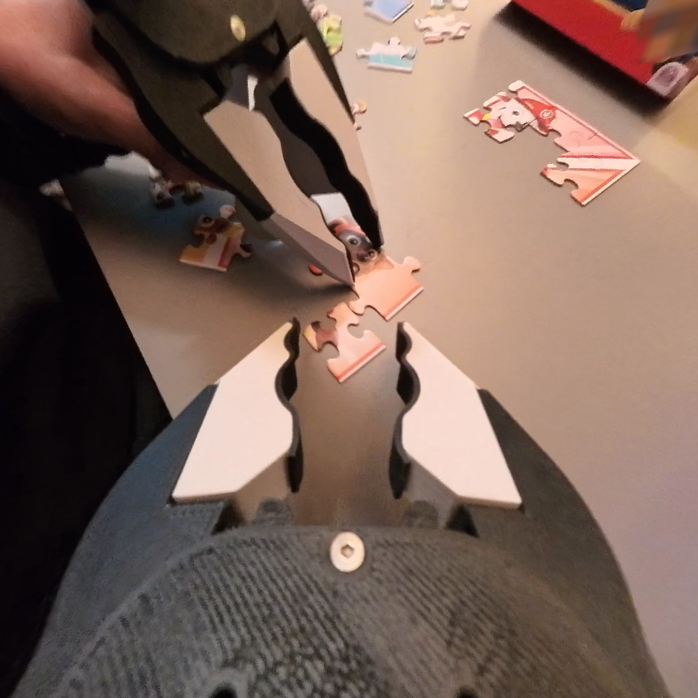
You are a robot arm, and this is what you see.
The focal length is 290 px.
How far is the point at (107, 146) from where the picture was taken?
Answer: I'd say 0.170 m.
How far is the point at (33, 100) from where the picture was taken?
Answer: I'd say 0.128 m.
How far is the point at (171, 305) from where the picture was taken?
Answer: I'd say 0.181 m.
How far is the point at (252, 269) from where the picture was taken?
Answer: I'd say 0.189 m.
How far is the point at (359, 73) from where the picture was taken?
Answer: I'd say 0.252 m.
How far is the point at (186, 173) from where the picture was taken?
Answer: I'd say 0.140 m.
